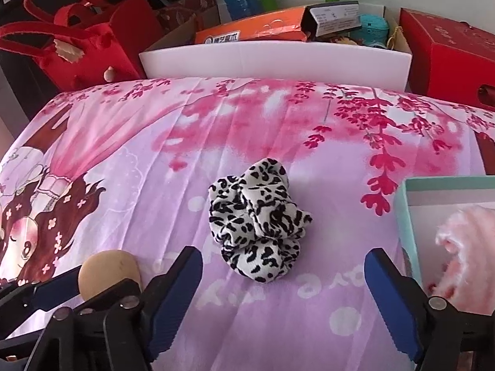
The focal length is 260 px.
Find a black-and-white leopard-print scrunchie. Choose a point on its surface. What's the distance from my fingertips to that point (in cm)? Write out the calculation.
Where the fingertips would meet: at (283, 252), depth ≈ 12.9 cm
Black-and-white leopard-print scrunchie: at (257, 224), depth ≈ 13.2 cm
Forward = object depth - fingertip depth = 13.2 - 12.9 = 0.3 cm
Right of the fingertips ≈ -1.3 cm
Down from the fingertips ≈ -1.4 cm
Straight-line distance = √(forward² + right² + down²) = √(0.3² + (-1.3)² + (-1.4)²) = 1.9 cm
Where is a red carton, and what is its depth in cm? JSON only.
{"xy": [483, 68], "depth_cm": 27.5}
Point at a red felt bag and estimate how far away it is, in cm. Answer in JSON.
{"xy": [82, 47], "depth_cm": 31.2}
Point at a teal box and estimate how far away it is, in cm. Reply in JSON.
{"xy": [403, 215], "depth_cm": 14.8}
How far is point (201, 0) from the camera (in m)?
0.473
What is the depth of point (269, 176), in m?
0.156
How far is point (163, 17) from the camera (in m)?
0.383
